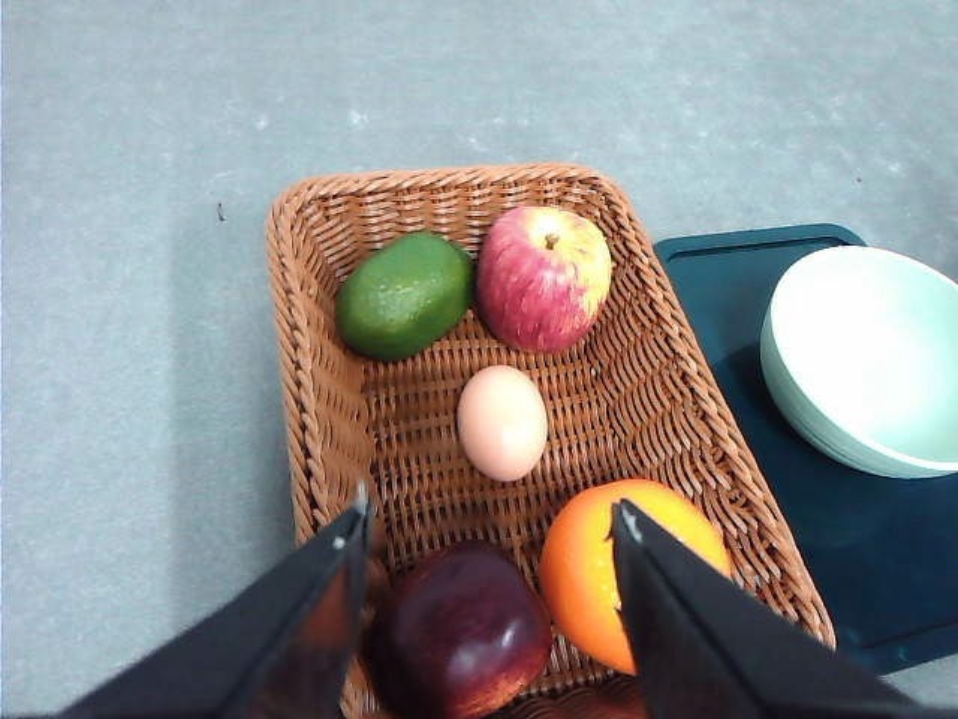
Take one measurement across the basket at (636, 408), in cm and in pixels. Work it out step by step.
Physical span ≈ 20.0 cm
Edge pixels: (287, 426), (724, 402)
Apparent span = √((724 - 287)² + (426 - 402)²) = 438 px
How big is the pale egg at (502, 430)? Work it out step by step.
Physical span ≈ 5.6 cm
Edge pixels: (502, 366), (502, 480)
Apparent span = 480 - 366 = 114 px
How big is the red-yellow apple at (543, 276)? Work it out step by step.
Physical span ≈ 7.5 cm
Edge pixels: (543, 207), (543, 351)
Apparent span = 351 - 207 = 144 px
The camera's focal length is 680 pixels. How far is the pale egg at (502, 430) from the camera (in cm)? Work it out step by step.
Depth = focal length × physical span / apparent span = 680 × 5.6 / 114 = 33.4 cm
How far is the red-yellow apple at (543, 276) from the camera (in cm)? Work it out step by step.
Depth = focal length × physical span / apparent span = 680 × 7.5 / 144 = 35.4 cm
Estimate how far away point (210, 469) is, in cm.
33.5
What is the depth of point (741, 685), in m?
0.074
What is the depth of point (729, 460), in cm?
30.8
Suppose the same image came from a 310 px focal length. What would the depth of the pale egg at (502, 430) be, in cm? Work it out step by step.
Depth = focal length × physical span / apparent span = 310 × 5.6 / 114 = 15.2 cm
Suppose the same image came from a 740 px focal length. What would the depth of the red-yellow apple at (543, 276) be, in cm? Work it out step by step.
Depth = focal length × physical span / apparent span = 740 × 7.5 / 144 = 38.5 cm
